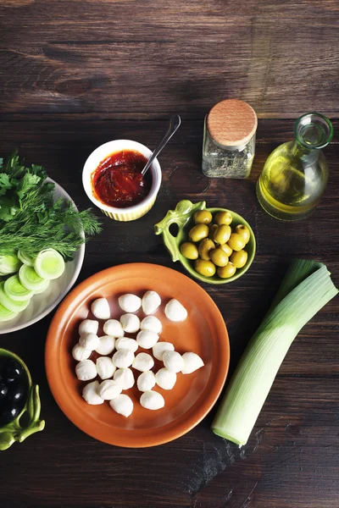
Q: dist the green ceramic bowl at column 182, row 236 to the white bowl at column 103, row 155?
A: 126 mm
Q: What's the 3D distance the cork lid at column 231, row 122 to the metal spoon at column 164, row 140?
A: 89 mm
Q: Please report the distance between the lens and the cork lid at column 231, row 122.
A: 864 mm
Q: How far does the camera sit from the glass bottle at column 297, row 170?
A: 876 mm
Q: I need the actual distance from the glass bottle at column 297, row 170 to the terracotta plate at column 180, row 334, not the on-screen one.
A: 223 mm
